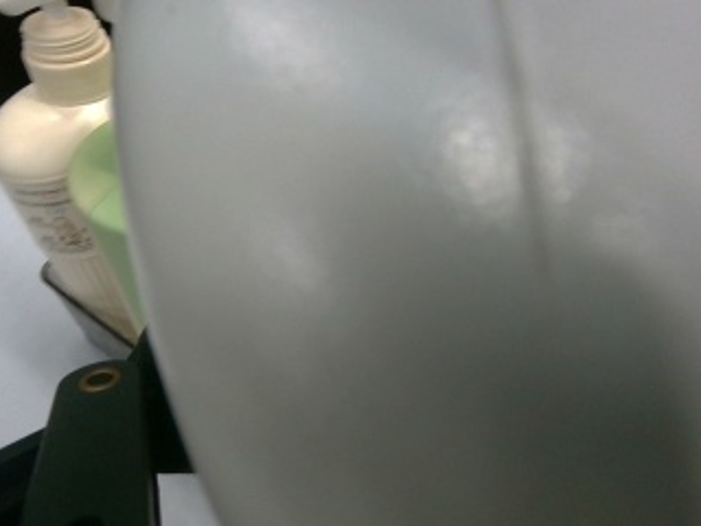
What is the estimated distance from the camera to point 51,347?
318mm

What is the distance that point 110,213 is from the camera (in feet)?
0.518

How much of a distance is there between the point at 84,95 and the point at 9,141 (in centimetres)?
3.6

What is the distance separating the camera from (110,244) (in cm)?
16.2

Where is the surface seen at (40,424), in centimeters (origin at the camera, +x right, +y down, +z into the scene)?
(-19.8, 10.3, 28.7)

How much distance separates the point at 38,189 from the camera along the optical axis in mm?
190

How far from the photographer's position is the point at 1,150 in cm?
18.5

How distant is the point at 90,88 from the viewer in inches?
7.48

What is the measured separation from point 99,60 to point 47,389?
0.226 metres

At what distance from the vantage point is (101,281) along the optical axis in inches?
9.60

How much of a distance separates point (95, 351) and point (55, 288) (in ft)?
0.249

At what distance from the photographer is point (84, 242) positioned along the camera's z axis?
0.219 m

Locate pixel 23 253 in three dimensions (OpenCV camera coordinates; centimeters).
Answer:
(-26.5, -0.8, 36.3)

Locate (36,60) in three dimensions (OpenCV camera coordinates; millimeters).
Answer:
(-127, -82, 181)

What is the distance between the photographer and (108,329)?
25.4 cm
